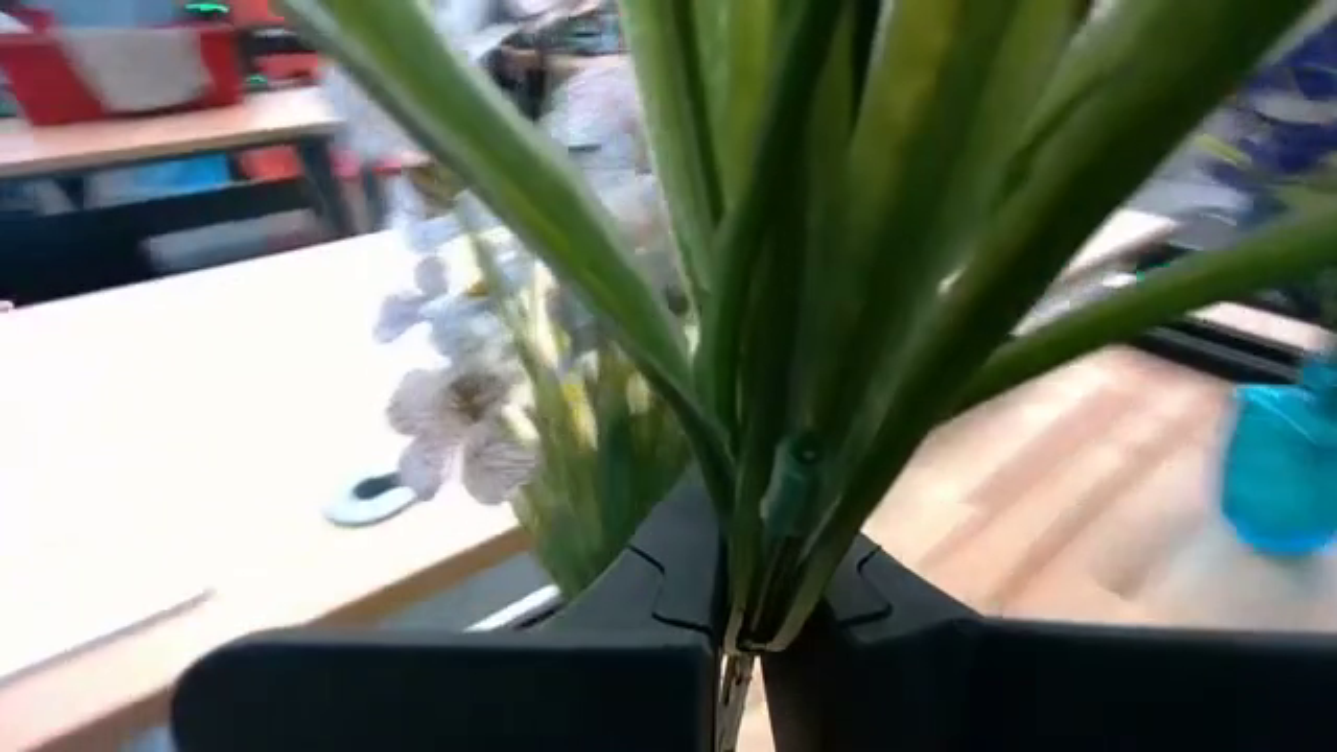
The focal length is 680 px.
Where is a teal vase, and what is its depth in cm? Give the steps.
Pixel: (1277, 468)
Edge pixels: (1278, 385), (1278, 554)
Span in pixels = 554 - 385 = 169 px
True span ≈ 10.9 cm
Depth = focal length × true span / span in pixels = 680 × 10.9 / 169 = 43.9 cm
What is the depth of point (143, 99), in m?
1.81
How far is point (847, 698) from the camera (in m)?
0.06
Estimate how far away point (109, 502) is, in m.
0.52
